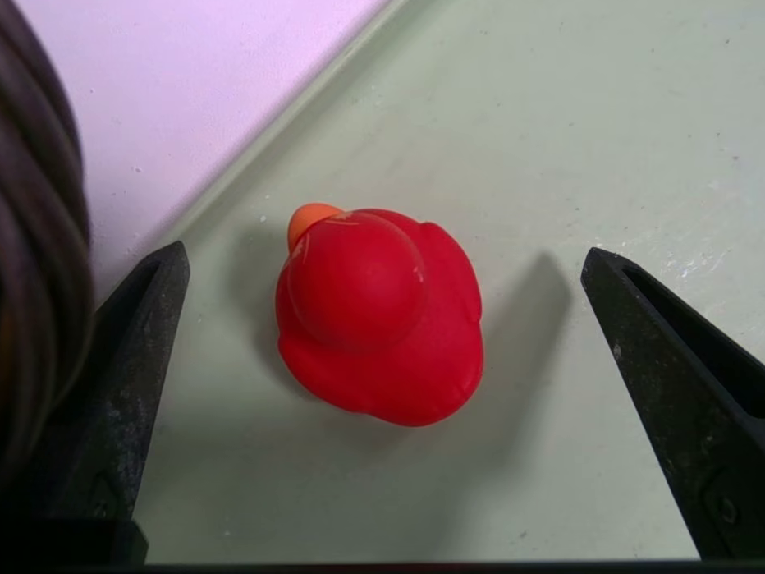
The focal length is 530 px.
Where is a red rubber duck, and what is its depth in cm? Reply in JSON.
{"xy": [376, 287], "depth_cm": 9.4}
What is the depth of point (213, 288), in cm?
13.3
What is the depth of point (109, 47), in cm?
13.9
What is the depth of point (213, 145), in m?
0.138
